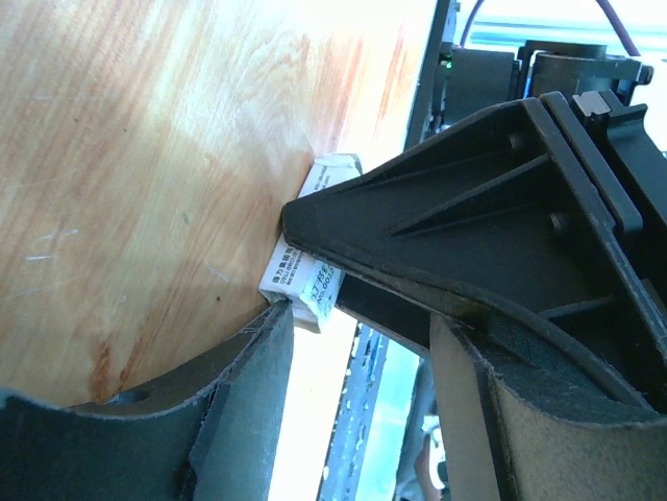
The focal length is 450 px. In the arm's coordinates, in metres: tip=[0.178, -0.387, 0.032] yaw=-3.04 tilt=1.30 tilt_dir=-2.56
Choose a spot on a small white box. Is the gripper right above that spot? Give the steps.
Small white box: pixel (309, 280)
Going straight down, the gripper lands at: (325, 301)
Gap right in the picture ≈ -0.009 m
Gap up in the picture ≈ 0.013 m
Picture right, in the arm's axes = (cos(yaw), sin(yaw)) = (cos(-3.04), sin(-3.04)) = (-0.995, -0.101)
Picture up, in the arm's axes = (-sin(yaw), cos(yaw)) = (0.101, -0.995)
Move = gap right × picture right + gap up × picture up = -0.009 × (-0.995, -0.101) + 0.013 × (0.101, -0.995) = (0.010, -0.012) m
Target = tip + move = (0.178, -0.387) + (0.010, -0.012) = (0.188, -0.399) m
Distance to move = √(0.010² + (-0.012)²) = 0.016 m
Lined up (within 0.02 m)? 0.016 < 0.02, so yes
